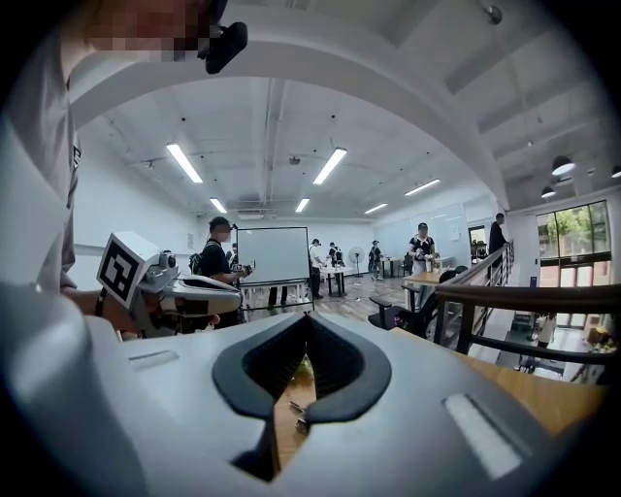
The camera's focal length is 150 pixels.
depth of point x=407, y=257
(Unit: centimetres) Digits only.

507.0

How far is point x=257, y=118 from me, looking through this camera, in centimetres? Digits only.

188.9

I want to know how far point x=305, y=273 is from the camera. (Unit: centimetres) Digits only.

250.3

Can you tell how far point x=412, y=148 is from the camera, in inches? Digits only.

118.1

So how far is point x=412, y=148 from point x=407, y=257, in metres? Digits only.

3.866

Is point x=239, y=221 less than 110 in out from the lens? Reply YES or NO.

NO

